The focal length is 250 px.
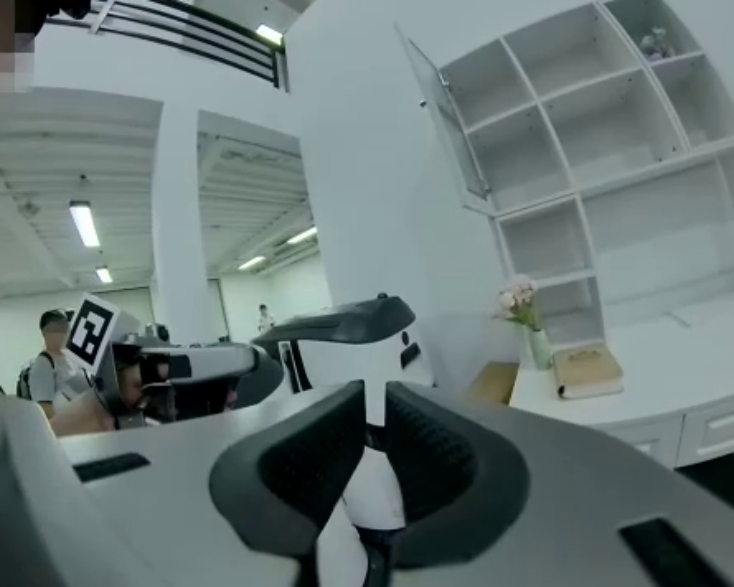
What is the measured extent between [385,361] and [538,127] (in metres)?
1.108

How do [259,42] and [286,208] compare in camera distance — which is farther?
[286,208]

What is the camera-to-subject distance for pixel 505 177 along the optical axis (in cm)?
92.2

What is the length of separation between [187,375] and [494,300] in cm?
116.5

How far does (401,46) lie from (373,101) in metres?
0.398

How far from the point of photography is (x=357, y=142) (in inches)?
55.45

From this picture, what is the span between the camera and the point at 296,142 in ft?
5.928

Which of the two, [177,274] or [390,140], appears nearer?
[177,274]

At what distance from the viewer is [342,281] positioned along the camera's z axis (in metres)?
1.714

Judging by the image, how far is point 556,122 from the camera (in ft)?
2.361

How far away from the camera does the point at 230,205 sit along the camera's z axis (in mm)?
3096

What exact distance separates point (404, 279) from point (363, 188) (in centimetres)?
62.1

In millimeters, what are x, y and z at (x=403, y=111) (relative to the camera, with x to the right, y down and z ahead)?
(206, -1021, 1164)

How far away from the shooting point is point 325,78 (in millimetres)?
1480

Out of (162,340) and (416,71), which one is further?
(416,71)

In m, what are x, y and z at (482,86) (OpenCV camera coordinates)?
(0.555, -0.962, 0.864)

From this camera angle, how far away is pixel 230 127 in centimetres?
139.5

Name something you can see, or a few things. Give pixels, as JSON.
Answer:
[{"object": "cabinet door", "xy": [447, 117]}]
